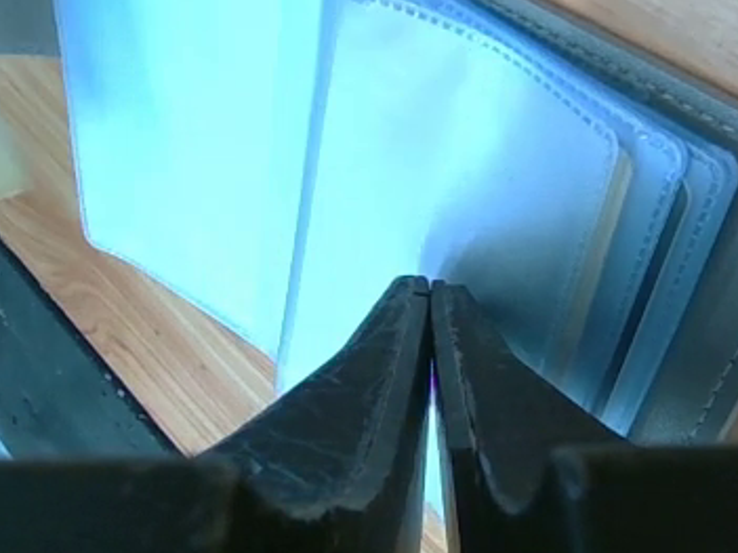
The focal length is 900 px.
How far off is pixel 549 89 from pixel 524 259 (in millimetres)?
27

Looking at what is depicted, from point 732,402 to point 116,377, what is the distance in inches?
9.02

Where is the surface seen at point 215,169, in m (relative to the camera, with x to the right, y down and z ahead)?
(-0.029, -0.021, 0.173)

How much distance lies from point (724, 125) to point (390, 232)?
0.060 m

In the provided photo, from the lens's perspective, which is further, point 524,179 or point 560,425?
point 524,179

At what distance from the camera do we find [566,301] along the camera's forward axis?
13.0cm

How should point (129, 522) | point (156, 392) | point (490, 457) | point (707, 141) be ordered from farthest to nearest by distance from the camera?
point (156, 392) > point (707, 141) > point (490, 457) > point (129, 522)

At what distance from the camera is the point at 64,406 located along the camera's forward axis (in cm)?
34.8

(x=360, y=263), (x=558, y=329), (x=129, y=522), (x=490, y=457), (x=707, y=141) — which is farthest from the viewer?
(x=360, y=263)

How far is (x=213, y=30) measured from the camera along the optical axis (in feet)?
0.506

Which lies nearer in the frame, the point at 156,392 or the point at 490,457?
the point at 490,457

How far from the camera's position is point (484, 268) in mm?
139

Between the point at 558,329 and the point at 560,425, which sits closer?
the point at 560,425

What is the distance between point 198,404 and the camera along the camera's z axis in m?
0.266

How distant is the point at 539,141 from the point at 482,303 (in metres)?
0.030

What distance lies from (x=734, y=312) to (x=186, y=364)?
17.8 cm

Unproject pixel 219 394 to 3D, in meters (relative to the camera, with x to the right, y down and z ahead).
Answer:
(-0.040, 0.031, 0.253)

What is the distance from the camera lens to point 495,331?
0.374ft

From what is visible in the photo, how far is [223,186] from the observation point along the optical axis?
17.4cm

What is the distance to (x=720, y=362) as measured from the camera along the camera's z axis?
0.391 feet

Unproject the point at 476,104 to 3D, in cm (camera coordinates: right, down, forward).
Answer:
(1.6, -2.5, 12.8)

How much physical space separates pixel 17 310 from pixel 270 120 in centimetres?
22.6

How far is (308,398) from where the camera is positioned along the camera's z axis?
94 mm
